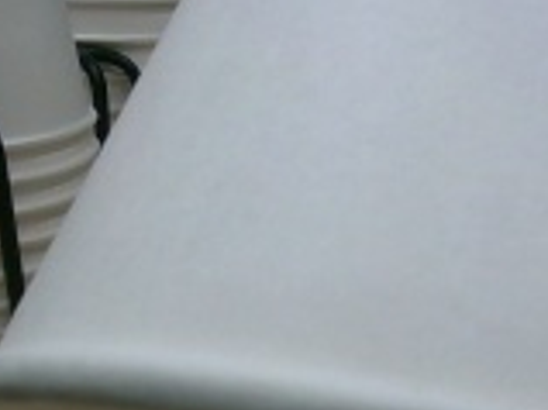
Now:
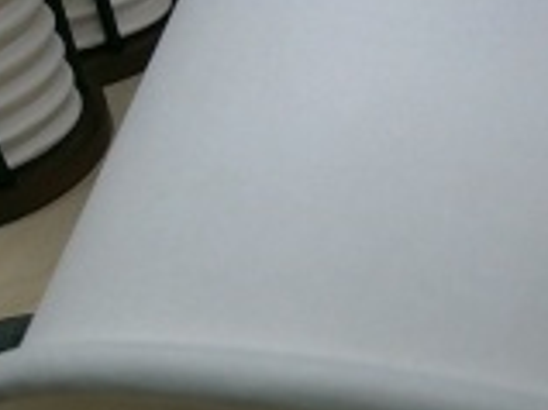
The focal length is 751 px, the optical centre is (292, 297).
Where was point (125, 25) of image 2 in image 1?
hidden
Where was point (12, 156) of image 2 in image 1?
hidden
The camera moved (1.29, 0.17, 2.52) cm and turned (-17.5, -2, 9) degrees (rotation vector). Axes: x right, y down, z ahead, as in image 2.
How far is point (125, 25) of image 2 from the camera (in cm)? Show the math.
Same point in image 1: hidden, so can't triangulate
Depth: about 34.3 cm
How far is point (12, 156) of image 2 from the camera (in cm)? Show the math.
Same point in image 1: hidden, so can't triangulate
Depth: about 27.5 cm
